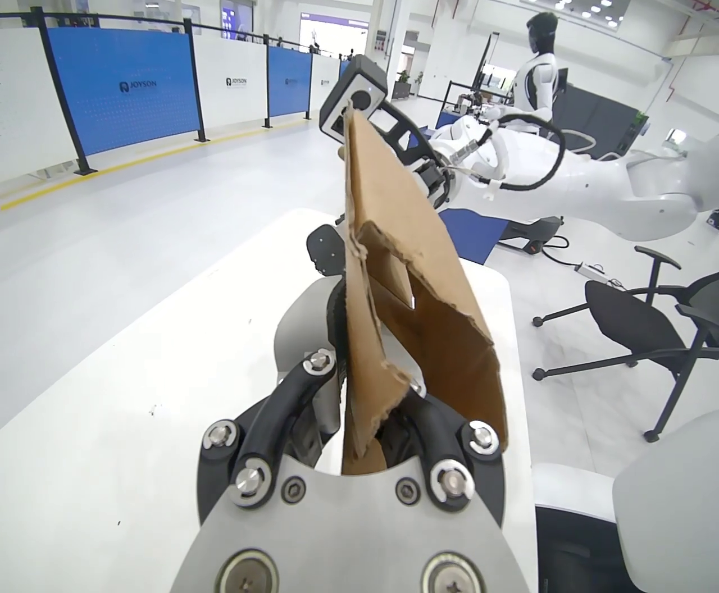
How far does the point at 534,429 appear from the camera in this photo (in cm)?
109.7

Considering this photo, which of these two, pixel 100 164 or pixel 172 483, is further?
pixel 100 164

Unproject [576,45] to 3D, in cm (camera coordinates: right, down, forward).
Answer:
(389.0, -444.7, 404.8)

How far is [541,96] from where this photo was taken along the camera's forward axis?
1638mm

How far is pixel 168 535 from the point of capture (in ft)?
0.753

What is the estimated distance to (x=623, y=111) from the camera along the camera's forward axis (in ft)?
9.539

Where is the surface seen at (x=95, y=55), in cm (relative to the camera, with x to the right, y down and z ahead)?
(-200.7, -195.2, 183.8)

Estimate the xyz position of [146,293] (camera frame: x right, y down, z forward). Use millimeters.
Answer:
(-1014, -49, 1300)

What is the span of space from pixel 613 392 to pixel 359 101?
187.4 centimetres

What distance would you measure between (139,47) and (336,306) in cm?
350.3

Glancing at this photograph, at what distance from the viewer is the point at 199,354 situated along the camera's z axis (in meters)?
0.375

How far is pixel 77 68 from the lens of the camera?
5.832 feet

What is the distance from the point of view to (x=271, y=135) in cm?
367.6

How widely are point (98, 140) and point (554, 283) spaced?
3949mm

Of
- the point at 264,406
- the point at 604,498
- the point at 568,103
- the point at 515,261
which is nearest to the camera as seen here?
the point at 264,406

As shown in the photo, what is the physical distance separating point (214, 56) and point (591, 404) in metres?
4.448

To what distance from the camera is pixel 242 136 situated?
3.461 m

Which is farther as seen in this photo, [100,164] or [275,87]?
[275,87]

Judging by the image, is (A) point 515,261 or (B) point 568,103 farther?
(B) point 568,103

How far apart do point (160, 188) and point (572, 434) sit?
304.5 centimetres

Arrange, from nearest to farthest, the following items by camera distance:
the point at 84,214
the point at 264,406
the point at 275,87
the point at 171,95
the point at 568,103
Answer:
the point at 264,406 < the point at 84,214 < the point at 171,95 < the point at 568,103 < the point at 275,87

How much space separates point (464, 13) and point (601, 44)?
249.1cm

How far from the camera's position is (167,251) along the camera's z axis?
155.4 centimetres
